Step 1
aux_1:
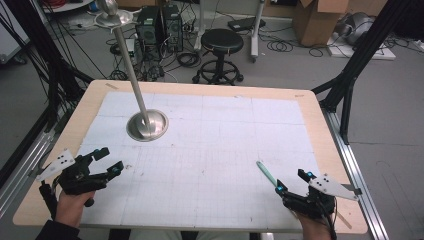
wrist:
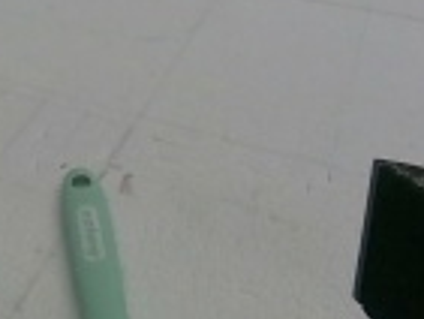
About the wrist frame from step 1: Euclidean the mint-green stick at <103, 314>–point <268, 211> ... 7.4 centimeters.
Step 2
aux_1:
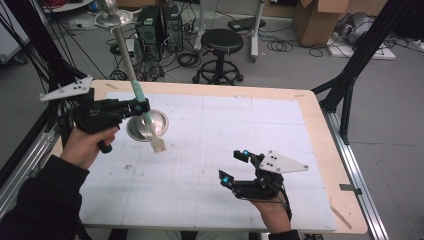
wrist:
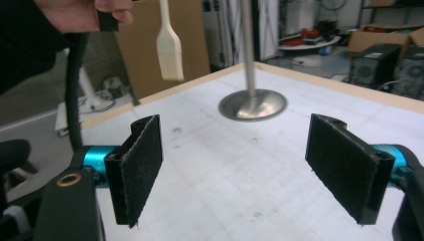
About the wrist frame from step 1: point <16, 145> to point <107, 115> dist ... 4.0 centimeters.
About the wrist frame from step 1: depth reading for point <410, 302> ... 9.8 centimeters.
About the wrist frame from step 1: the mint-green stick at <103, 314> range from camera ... 19.0 centimeters.
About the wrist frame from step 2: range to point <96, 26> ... 29.3 centimeters.
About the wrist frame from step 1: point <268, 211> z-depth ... 23.7 centimeters.
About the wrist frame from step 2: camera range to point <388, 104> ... 41.7 centimeters.
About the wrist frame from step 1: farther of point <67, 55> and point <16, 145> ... Point <67, 55>.
